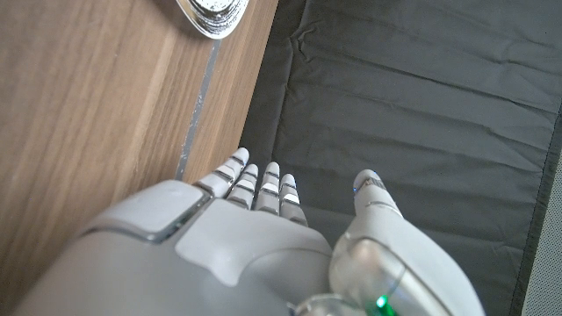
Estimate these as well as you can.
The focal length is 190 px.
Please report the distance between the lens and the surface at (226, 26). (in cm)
22.3 centimetres.

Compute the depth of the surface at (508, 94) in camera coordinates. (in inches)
21.5 inches.

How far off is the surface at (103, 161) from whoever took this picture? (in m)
0.126 metres.

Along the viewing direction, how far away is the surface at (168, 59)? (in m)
0.162 metres.

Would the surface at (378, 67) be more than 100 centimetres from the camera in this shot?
No.

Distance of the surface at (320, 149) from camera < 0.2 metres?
No.

